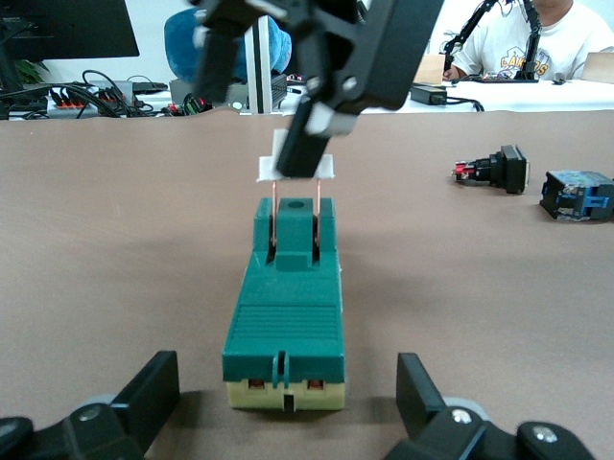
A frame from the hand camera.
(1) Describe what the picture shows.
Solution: A green device with a cream base lies on a brown tabletop among black robot parts, with two small components to the right and a person in a white shirt in the background.
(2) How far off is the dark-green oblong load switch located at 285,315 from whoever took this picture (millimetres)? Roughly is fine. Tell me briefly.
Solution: Estimated at 145 millimeters.
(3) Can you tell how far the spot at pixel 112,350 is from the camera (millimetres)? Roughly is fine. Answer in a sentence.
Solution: Its depth is about 169 millimeters.
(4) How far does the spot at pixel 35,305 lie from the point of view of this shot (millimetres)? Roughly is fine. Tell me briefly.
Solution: Looks like 199 millimeters.
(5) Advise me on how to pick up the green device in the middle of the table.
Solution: Grip it firmly across the sides of its body and avoid pulling on the exposed metal parts at its far end.
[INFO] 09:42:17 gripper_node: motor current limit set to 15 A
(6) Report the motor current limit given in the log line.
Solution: 15 A
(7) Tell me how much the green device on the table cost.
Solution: I can't tell its price from the photo.
